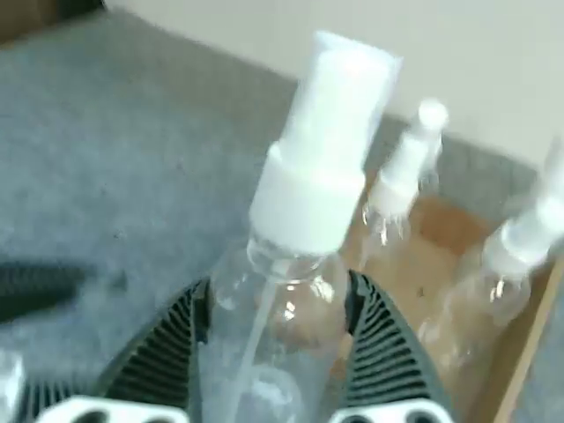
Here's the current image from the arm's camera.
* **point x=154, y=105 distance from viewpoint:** 46.1 cm
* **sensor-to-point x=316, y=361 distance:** 12.2 cm
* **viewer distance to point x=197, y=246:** 33.0 cm
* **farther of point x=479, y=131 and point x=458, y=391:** point x=479, y=131
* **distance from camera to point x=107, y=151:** 40.6 cm
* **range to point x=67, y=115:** 44.4 cm
